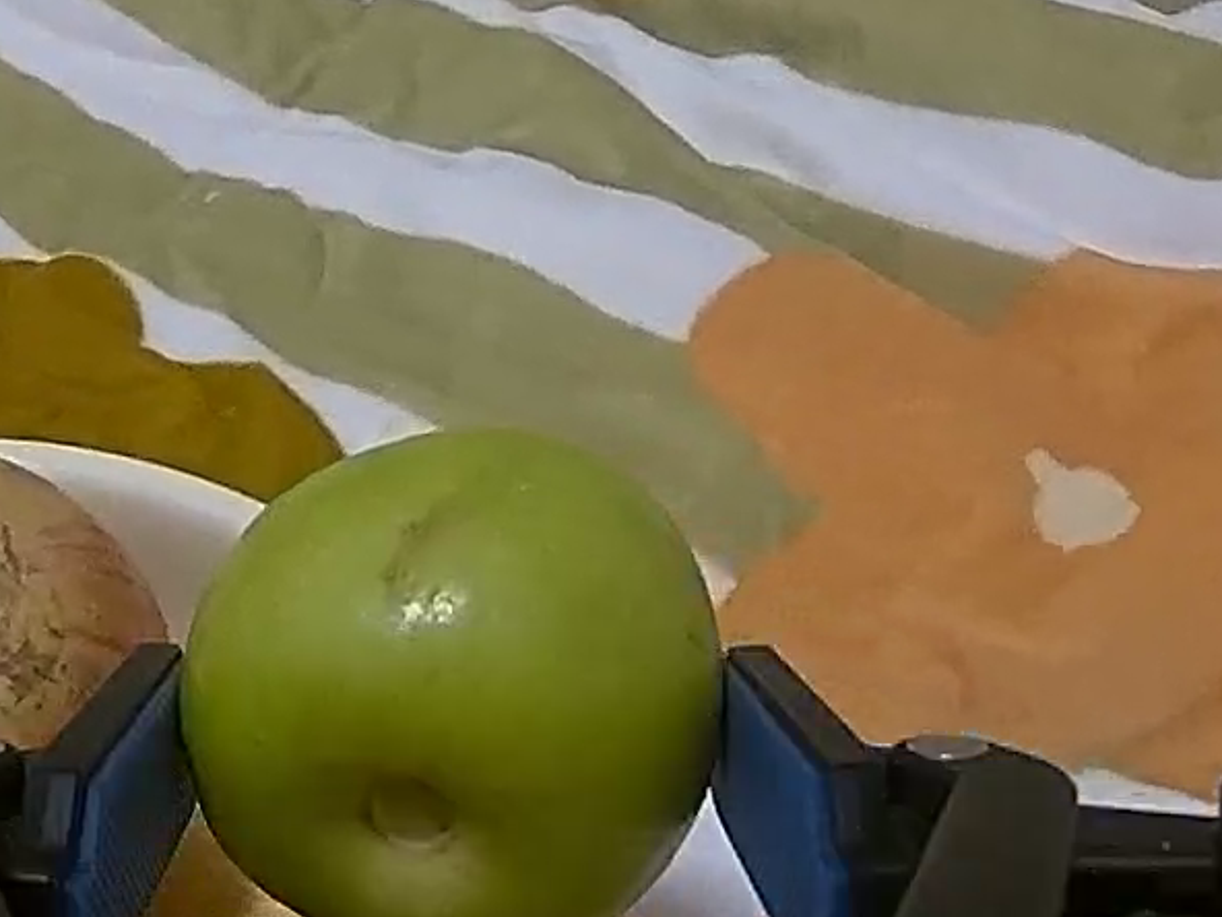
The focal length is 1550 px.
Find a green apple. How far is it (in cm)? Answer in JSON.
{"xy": [446, 678], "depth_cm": 11.5}
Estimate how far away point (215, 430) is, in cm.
53.1
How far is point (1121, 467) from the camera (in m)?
0.468
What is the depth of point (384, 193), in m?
0.611
